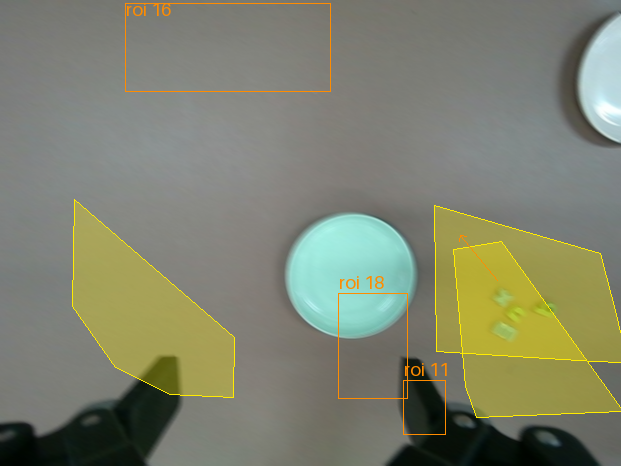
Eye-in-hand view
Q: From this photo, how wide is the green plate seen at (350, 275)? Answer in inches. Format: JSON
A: {"result_in": 7.9}
